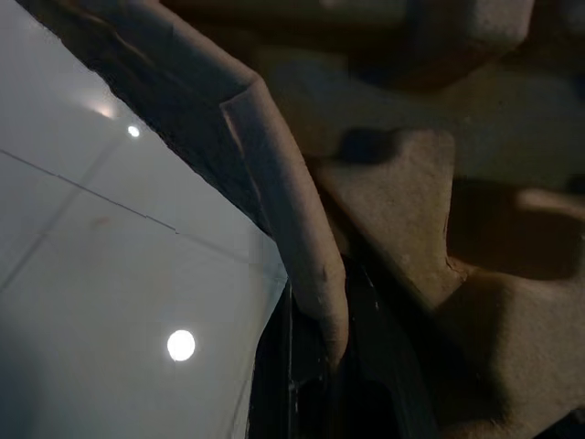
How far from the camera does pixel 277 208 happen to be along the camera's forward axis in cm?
6.8

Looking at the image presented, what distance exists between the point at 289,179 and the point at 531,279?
64 millimetres

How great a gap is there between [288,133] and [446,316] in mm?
55

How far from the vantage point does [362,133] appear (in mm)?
103

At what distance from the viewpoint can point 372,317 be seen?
0.073 m

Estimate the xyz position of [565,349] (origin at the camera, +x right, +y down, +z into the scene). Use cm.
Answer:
(5.7, 2.8, 7.7)

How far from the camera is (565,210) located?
9.1 cm

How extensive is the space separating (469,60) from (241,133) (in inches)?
2.47

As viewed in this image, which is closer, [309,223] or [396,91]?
[309,223]

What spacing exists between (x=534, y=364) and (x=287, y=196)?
0.203 ft

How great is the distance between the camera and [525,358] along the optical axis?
0.251ft

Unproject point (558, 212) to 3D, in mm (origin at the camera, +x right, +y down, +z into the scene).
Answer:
(66, -1, 92)

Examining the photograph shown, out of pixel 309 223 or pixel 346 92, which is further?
pixel 346 92

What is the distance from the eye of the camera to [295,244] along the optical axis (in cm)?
6.8

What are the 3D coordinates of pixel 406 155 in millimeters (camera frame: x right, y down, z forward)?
(28, -15, 91)

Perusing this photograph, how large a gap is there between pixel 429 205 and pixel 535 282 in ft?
0.092

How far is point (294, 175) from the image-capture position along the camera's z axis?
68 millimetres

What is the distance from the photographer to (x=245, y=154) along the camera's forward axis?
0.069 m

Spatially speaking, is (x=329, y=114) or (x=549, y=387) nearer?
(x=549, y=387)

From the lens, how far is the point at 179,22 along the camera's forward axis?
0.231 ft

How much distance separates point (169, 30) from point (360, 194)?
5.3 centimetres
